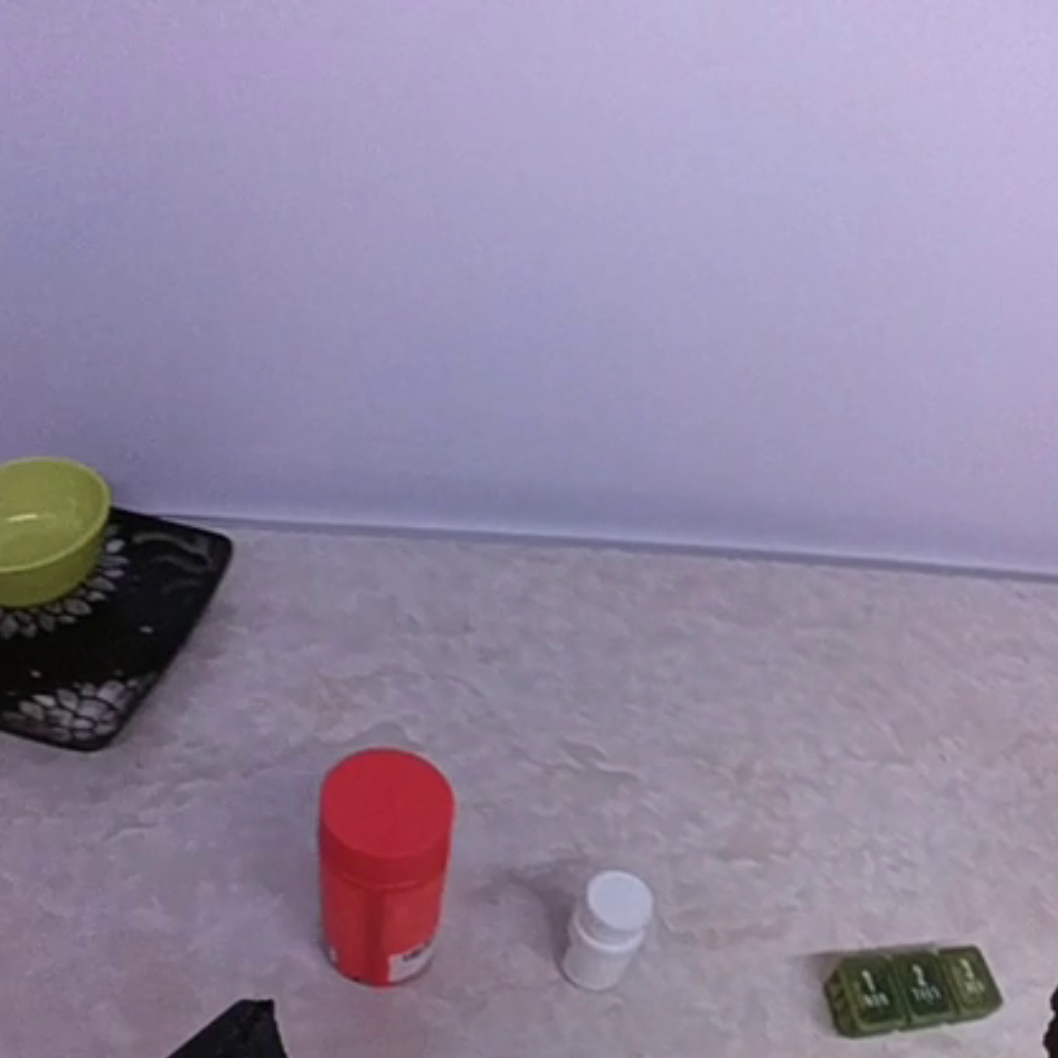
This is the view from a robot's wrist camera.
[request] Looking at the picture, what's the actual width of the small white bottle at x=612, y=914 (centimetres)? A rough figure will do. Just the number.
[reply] 3
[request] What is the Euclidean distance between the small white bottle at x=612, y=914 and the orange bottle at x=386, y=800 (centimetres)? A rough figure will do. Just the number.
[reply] 11
